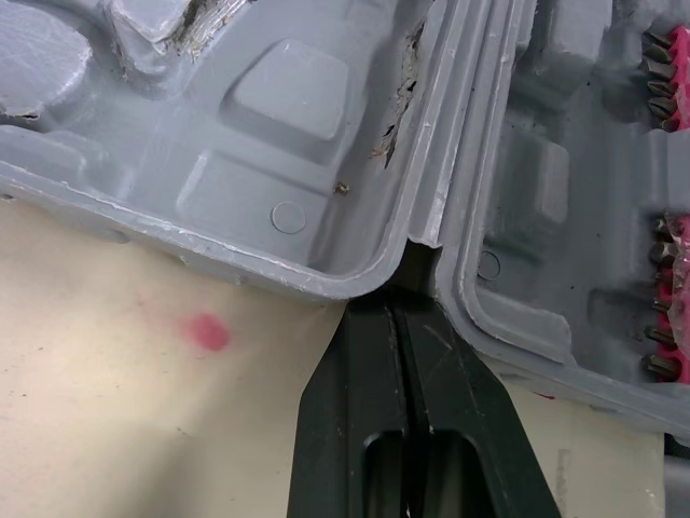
Who is nearer to the camera, the surface at (161, 440) or the surface at (589, 140)?
The surface at (161, 440)

Please report the distance between the lens and the surface at (657, 485).
Approx. 4.2 in

What's the z-distance of the surface at (256, 189) from the camera?
Approx. 3.6 in

How far off is the surface at (482, 219) from whoever took this picture?
Approx. 3.4 in

Is the surface at (564, 210) more in the foreground than the surface at (14, 367)? Yes or no?
No

What is the direct line distance between the surface at (589, 140) and the surface at (161, 440)?
Approx. 5.4 in

